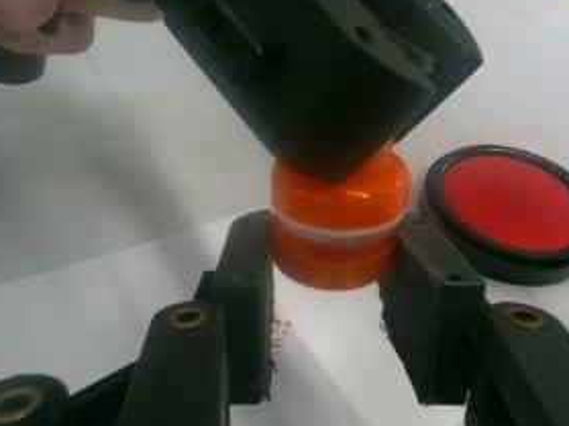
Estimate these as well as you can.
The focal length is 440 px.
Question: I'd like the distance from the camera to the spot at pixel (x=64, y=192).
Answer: 18.7 cm

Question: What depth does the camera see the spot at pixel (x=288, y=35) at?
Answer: 5.9 cm

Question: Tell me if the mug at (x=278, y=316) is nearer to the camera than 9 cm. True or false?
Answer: I don't see a mug.

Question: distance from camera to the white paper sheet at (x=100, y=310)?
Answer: 14.8 cm

